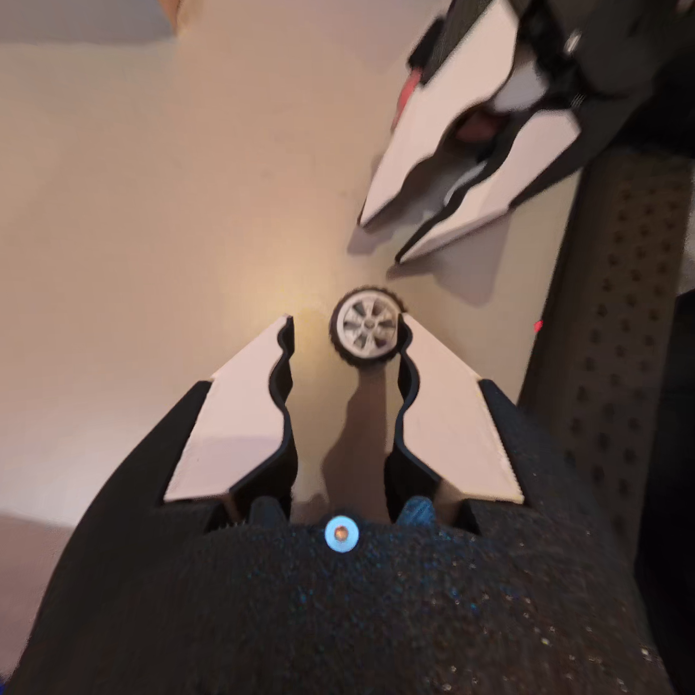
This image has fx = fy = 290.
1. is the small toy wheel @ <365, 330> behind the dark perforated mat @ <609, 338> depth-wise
No.
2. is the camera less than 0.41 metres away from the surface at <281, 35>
Yes.
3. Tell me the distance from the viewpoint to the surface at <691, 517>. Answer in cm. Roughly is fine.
18
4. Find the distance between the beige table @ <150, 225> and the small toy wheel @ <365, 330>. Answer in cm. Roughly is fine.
13
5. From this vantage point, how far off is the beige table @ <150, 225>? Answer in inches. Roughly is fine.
6
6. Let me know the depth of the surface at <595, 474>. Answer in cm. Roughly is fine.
18
